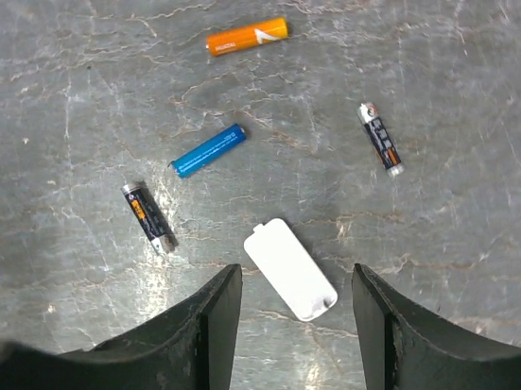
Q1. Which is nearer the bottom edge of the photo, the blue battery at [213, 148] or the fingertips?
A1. the fingertips

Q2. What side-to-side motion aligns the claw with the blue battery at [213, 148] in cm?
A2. left: 4.4

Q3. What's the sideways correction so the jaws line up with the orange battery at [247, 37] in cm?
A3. left: 2.4

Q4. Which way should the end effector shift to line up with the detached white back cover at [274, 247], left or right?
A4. left

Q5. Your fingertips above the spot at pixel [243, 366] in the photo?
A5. yes

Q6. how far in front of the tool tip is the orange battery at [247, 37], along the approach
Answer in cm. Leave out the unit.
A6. 11.8

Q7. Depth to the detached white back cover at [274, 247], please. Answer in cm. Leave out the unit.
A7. 21.2

